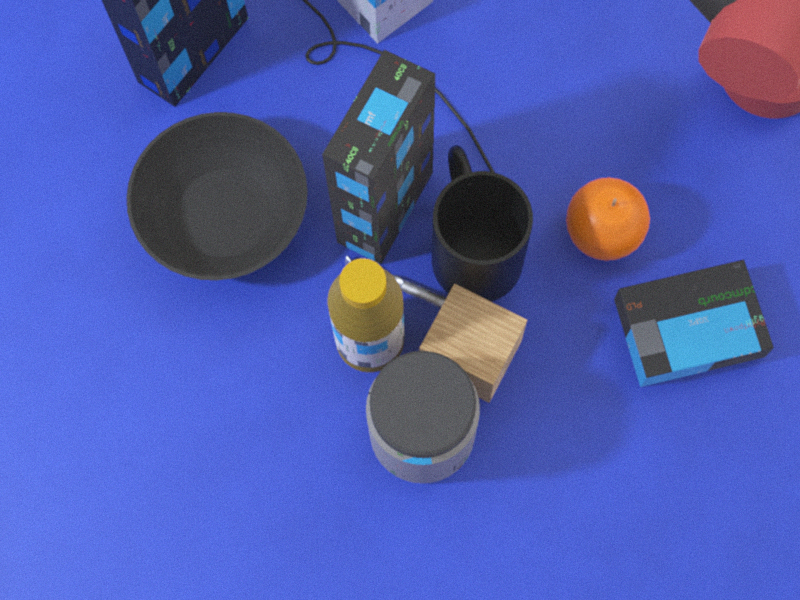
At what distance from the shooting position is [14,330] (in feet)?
3.223

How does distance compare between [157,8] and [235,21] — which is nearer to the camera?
[157,8]

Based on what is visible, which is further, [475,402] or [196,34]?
[196,34]

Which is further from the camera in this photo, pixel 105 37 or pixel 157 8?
pixel 105 37

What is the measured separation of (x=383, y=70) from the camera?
858mm

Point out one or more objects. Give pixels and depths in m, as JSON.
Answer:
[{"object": "jar", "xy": [422, 416], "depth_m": 0.858}]

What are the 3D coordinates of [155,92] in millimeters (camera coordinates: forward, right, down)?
(1034, -192, -163)

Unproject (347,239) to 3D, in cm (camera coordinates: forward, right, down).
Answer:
(97.9, -3.9, -4.5)

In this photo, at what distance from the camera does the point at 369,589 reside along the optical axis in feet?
3.026

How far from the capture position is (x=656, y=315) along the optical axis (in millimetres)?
951

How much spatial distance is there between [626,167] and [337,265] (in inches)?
9.26

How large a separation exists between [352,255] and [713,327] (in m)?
0.271

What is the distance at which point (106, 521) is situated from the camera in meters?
0.939

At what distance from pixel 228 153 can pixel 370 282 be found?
223mm

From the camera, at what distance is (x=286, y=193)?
3.262ft

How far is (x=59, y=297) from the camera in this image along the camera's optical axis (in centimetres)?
99.0

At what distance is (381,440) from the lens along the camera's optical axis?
87.1cm

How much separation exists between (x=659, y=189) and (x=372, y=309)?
0.916 feet
